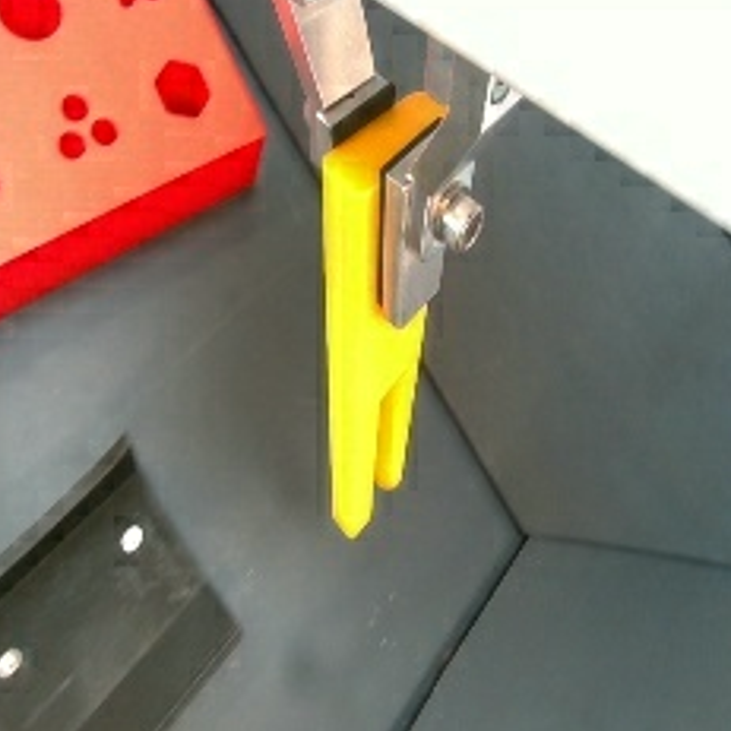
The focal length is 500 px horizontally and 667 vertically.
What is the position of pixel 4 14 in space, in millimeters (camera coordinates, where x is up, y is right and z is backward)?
(166, -227, -305)

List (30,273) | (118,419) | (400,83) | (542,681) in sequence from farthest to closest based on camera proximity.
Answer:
1. (400,83)
2. (542,681)
3. (118,419)
4. (30,273)

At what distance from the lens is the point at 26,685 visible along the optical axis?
10.53 inches

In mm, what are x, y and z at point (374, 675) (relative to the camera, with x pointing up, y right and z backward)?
(-164, 7, -346)

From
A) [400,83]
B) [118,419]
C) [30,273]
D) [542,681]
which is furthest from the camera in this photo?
[400,83]

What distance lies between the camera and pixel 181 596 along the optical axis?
0.30 meters

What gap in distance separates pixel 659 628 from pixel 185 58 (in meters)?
0.44

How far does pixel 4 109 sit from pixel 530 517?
1.375 ft

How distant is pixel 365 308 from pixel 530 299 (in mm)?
255

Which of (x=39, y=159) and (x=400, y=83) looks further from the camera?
(x=400, y=83)

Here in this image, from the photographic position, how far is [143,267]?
1.132 ft

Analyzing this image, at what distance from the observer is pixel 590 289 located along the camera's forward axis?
358 millimetres

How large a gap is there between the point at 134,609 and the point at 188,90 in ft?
0.87

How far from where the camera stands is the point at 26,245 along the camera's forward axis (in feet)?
0.90

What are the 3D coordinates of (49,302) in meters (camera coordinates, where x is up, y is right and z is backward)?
(0.031, -0.207, -0.318)

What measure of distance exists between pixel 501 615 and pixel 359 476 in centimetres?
22.3

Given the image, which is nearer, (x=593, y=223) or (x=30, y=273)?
(x=30, y=273)

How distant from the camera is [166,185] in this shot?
1.030 ft

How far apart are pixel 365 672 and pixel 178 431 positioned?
0.590 ft

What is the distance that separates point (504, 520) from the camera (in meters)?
0.41

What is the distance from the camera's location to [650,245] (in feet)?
1.12

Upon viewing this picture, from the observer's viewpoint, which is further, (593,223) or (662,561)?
(662,561)

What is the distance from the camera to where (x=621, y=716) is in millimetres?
319
